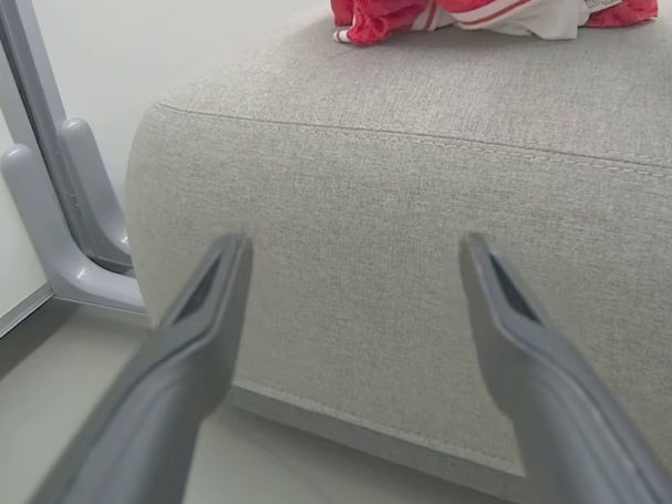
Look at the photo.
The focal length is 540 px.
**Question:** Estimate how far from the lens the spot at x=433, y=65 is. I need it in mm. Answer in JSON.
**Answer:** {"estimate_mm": 329}

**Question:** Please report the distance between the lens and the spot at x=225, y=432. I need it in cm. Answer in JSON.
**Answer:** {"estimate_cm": 55.9}

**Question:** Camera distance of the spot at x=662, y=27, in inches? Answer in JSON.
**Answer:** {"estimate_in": 12.9}

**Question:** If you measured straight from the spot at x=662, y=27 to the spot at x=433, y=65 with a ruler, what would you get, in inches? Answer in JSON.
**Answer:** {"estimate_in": 6.1}

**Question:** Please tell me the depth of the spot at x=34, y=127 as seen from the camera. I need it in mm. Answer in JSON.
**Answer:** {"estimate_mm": 609}

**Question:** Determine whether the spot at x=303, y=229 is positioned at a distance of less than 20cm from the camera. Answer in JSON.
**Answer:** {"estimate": false}

